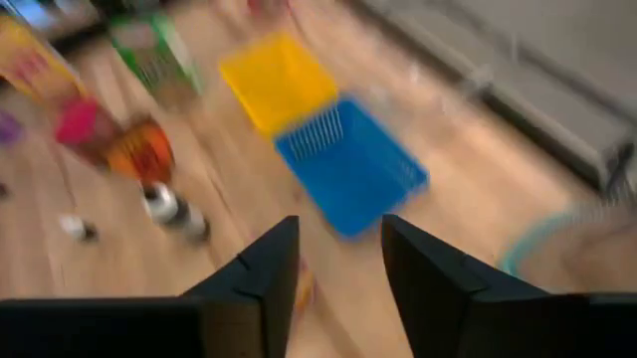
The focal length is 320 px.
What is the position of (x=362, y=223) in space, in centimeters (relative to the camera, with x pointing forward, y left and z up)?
(37.8, -5.4, -5.3)

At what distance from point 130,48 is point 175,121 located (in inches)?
4.54

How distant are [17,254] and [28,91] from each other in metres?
0.26

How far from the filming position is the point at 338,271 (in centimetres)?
35.6

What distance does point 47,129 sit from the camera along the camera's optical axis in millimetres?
518

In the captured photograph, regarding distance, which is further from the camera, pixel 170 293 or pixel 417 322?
pixel 170 293

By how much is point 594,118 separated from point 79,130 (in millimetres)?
645

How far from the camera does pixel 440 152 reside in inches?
16.26

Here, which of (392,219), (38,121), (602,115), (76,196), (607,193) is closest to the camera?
(392,219)

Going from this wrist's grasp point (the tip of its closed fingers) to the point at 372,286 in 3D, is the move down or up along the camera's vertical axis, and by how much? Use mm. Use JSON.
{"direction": "down", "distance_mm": 98}

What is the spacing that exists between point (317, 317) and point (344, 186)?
0.509ft

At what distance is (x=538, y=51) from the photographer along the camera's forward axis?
1.638ft

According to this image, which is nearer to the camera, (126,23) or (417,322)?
(417,322)

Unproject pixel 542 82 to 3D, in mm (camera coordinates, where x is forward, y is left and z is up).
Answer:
(442, -312, 131)

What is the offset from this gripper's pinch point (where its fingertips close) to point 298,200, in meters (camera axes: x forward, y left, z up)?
(0.296, 0.033, -0.010)

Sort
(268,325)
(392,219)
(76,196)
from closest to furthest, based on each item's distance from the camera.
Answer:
(268,325) → (392,219) → (76,196)

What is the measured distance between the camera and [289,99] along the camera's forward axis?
486 mm

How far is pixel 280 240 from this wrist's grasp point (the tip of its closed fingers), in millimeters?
31

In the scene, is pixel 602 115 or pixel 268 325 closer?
pixel 268 325

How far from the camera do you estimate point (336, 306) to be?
1.109 feet

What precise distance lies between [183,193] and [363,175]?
0.778 feet

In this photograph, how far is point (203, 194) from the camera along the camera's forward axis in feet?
1.39

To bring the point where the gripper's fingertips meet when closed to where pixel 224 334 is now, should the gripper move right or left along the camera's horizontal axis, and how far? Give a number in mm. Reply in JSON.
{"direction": "left", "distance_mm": 23}

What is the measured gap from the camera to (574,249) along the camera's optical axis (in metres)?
0.33

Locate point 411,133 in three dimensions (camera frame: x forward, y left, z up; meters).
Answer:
(0.432, -0.127, 0.058)

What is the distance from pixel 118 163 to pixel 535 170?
0.49 meters

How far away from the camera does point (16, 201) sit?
1.489 ft
